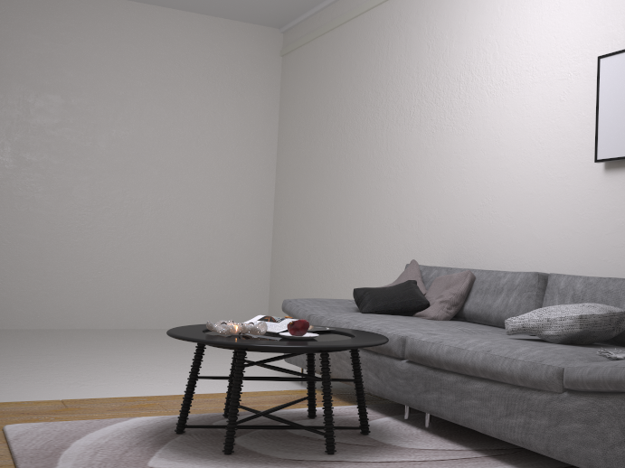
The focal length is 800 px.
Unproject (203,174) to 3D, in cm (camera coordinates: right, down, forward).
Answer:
(-110, -61, 829)

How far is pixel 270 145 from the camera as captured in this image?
8.58 m

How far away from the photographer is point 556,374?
279 cm

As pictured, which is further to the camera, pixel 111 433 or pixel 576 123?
pixel 576 123

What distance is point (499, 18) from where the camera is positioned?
5102 mm

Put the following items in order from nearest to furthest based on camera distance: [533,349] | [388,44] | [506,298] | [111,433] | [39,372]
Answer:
[533,349] < [111,433] < [506,298] < [39,372] < [388,44]

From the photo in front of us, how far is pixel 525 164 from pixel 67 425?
292cm

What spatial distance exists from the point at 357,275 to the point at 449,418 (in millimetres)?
3380

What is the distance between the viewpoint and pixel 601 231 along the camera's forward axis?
4.18 m

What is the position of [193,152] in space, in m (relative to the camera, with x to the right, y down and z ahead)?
(-1.21, -0.83, 8.25)

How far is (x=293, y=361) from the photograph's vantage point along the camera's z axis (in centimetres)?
495

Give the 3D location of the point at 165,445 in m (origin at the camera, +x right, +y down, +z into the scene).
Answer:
(-0.57, 0.83, 3.23)

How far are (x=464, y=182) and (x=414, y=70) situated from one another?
1.16 metres

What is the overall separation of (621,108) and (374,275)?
2868 millimetres

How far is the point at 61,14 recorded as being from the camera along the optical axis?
25.4ft

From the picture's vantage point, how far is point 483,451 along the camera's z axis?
327 centimetres

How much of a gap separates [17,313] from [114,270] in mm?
928

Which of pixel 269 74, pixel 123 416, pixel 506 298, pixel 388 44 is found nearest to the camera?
pixel 123 416

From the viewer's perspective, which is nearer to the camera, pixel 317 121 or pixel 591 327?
pixel 591 327

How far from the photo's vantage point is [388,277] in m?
6.26

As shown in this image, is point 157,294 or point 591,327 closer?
point 591,327

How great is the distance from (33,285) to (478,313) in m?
4.71

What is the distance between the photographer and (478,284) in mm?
4571
